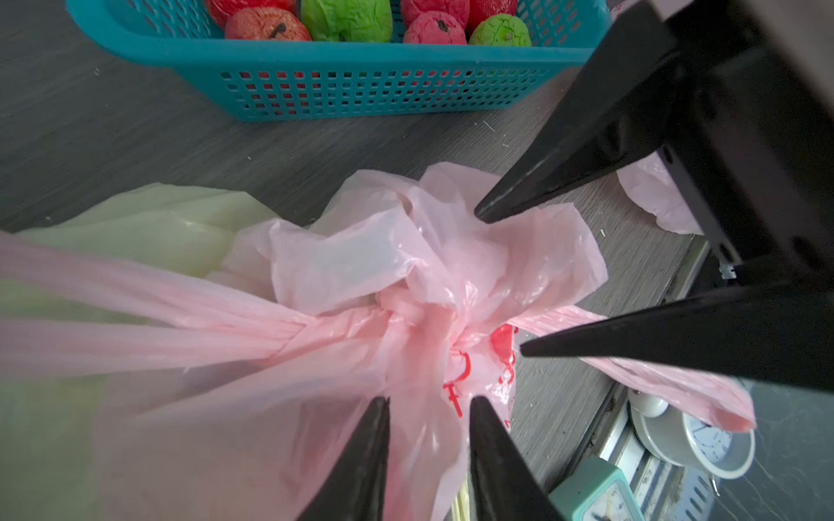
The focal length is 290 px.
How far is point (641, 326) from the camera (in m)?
0.079
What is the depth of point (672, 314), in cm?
7.4
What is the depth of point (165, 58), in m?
0.139
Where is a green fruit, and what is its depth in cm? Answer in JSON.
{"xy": [502, 29], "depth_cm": 26.7}
